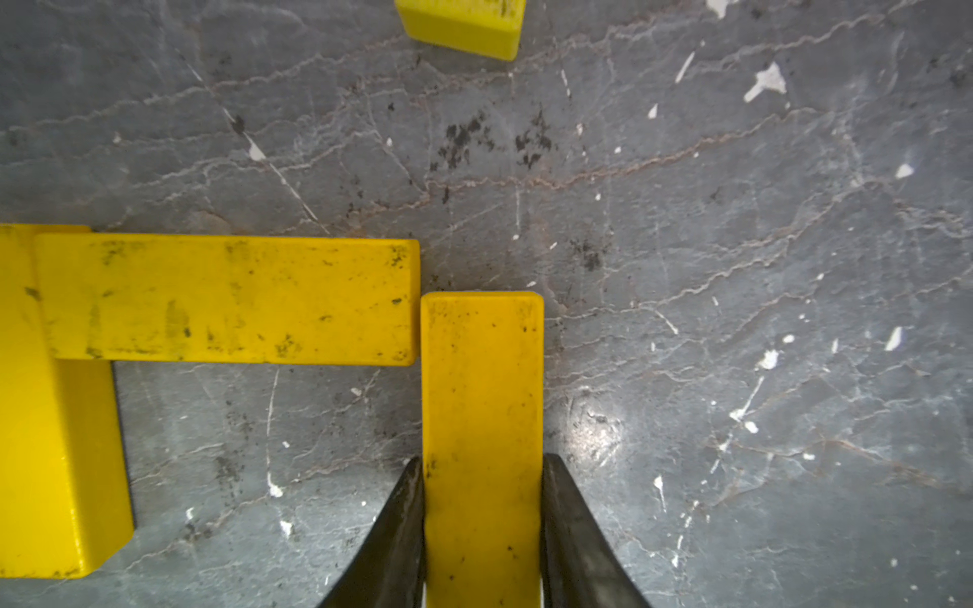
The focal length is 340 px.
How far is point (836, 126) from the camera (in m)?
0.091
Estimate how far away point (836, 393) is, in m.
0.101
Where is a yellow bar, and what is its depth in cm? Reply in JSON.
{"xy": [482, 379], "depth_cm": 8.0}
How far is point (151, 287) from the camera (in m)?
0.081
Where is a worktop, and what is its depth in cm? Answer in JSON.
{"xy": [737, 262], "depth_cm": 9.6}
